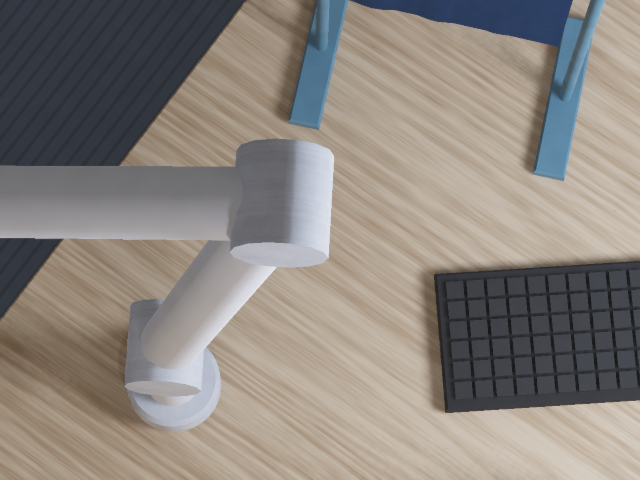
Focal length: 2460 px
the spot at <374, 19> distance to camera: 2.4 metres
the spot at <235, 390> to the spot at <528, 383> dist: 0.3 metres
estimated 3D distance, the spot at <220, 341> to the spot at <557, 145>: 0.4 metres
